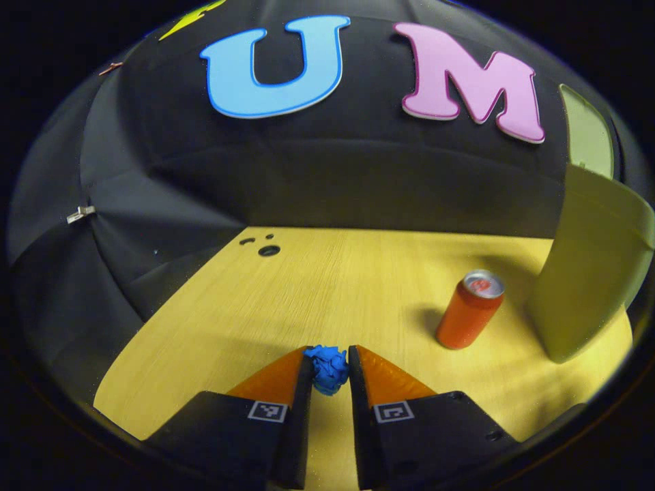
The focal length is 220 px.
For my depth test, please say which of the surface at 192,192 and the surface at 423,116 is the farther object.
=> surface at 192,192
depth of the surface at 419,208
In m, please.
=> 0.48
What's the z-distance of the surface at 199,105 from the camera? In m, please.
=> 0.34
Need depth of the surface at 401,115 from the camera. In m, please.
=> 0.34
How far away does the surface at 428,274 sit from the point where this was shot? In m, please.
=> 0.40
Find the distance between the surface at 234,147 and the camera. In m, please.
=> 0.42
